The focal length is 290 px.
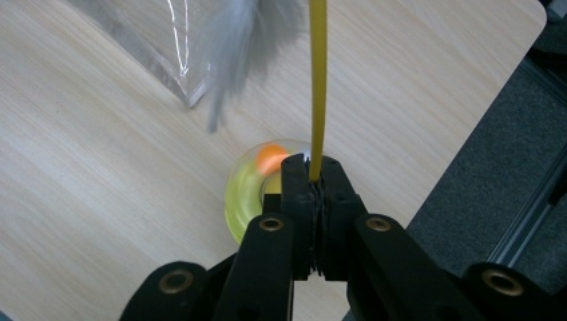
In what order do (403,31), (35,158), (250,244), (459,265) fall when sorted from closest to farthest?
(250,244) → (35,158) → (403,31) → (459,265)

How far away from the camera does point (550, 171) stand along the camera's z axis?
1.006 m

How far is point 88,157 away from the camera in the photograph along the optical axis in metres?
0.270

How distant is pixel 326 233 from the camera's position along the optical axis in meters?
0.083

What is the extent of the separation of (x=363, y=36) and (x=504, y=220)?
0.990 metres

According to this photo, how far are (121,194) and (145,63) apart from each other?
0.125 meters

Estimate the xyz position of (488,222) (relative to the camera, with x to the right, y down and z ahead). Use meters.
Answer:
(0.688, 0.209, 0.964)

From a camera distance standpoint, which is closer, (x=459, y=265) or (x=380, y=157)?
(x=380, y=157)

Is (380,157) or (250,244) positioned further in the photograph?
(380,157)

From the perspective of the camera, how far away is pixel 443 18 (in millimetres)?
326

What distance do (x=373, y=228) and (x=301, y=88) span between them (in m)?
0.244

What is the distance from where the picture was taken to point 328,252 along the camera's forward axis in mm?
83

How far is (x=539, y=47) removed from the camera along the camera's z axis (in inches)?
41.49

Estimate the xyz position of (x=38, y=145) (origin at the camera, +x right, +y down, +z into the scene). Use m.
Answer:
(-0.227, -0.014, 0.267)

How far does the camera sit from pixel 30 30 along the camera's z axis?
0.911 feet

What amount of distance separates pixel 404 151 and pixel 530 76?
3.603ft

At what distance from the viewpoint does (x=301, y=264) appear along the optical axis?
0.277 feet
